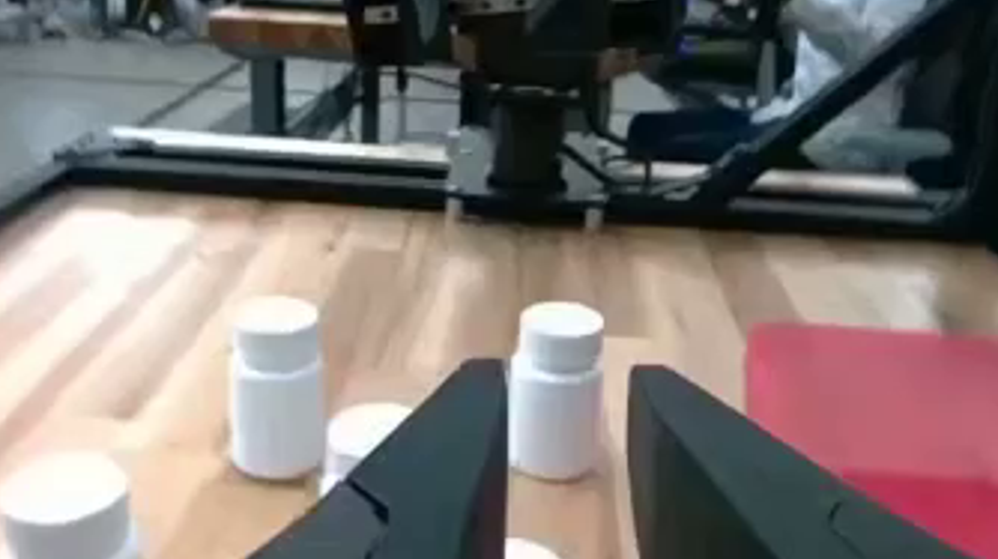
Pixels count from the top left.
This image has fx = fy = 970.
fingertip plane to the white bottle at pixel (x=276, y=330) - 26.2 cm.
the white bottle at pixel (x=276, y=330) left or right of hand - Left.
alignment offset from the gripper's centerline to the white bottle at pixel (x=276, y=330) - 9.8 cm left, then 11.1 cm down.
